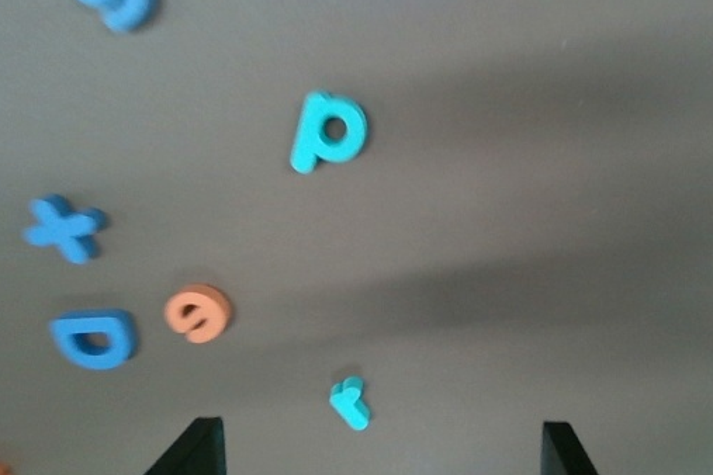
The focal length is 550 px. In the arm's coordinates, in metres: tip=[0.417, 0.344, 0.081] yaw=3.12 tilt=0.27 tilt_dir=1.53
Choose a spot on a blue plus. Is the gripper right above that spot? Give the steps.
Blue plus: at (69, 229)
Spot straight below the gripper: (398, 293)
Error right in the image ≈ -0.136 m
Error up in the image ≈ 0.036 m
Image right, in the arm's axes = (cos(yaw), sin(yaw)) = (cos(3.12), sin(3.12)) = (-1.000, 0.022)
Image up, in the arm's axes = (-sin(yaw), cos(yaw)) = (-0.022, -1.000)
Move = error right × image right + error up × image up = -0.136 × (-1.000, 0.022) + 0.036 × (-0.022, -1.000) = (0.135, -0.039) m
New position = tip + move = (0.417, 0.344) + (0.135, -0.039) = (0.552, 0.305) m
Length of the move = √(0.135² + (-0.039)²) = 0.141 m
Lined up (within 0.02 m)? 0.141 ≥ 0.02, so no
